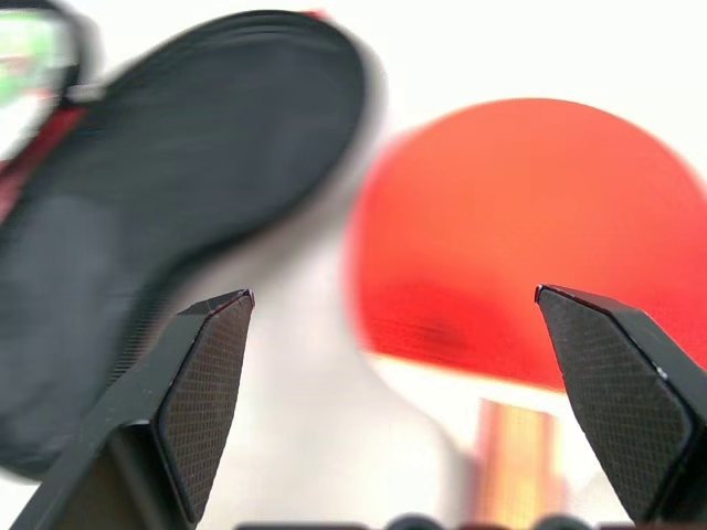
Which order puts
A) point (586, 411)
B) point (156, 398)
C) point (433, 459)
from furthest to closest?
point (433, 459) > point (586, 411) > point (156, 398)

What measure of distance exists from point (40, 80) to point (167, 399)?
1.063 feet

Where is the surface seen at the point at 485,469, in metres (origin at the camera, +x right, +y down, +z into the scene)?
(0.051, 0.077, 0.162)

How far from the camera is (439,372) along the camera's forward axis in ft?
0.587

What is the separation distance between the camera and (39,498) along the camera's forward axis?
5.0cm

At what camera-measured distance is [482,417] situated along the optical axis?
0.557 feet

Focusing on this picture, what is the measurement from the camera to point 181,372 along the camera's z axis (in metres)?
0.066

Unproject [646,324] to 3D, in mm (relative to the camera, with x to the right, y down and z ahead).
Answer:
(52, 10, 75)

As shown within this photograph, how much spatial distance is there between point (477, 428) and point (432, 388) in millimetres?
23

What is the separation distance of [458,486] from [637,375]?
4.50 inches

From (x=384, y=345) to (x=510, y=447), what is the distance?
6.1 cm

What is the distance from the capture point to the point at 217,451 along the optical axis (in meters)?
0.079

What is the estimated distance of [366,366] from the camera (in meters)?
0.184

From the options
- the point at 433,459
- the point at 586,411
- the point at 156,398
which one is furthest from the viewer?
the point at 433,459

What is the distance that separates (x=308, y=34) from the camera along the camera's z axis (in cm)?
26.0

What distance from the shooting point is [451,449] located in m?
0.167

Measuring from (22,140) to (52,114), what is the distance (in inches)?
0.95

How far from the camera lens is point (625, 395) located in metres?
0.071

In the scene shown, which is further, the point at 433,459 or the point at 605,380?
the point at 433,459

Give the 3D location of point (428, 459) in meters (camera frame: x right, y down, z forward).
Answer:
(0.030, 0.075, 0.167)

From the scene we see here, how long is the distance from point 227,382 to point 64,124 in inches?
10.17

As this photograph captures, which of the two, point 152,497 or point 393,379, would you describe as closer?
point 152,497

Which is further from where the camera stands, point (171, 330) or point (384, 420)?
point (384, 420)
